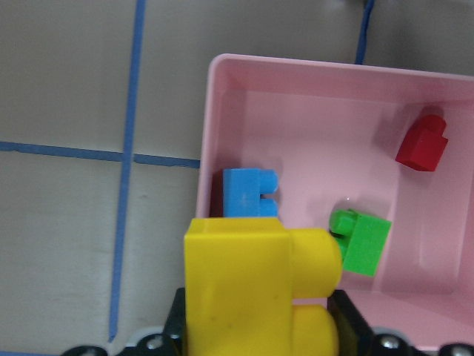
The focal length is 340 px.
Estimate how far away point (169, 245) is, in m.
0.365
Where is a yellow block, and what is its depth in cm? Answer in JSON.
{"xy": [246, 271], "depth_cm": 12.3}
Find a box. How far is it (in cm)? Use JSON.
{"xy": [328, 125], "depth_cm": 36.0}
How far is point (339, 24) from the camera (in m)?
0.355
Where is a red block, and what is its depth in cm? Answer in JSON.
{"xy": [422, 148], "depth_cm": 33.8}
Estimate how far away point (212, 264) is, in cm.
12.3
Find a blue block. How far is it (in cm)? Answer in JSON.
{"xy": [246, 185], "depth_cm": 32.4}
